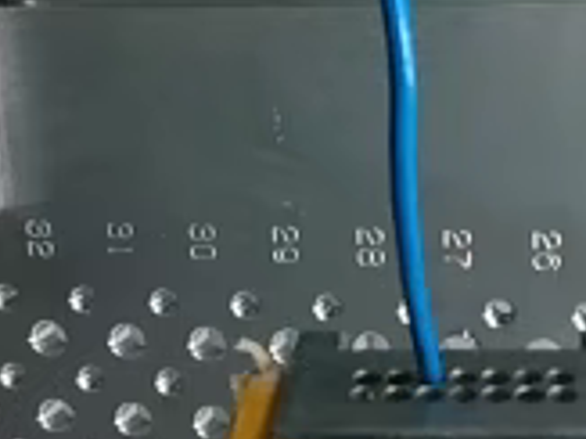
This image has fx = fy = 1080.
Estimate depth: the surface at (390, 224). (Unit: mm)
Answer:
242 mm
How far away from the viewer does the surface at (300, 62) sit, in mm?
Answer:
240 mm
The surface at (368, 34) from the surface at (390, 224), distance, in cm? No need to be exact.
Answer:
4 cm
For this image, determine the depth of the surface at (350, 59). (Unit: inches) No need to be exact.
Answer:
9 in
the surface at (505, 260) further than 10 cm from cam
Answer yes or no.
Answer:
Yes
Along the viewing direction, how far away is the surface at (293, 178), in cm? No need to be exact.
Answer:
25 cm
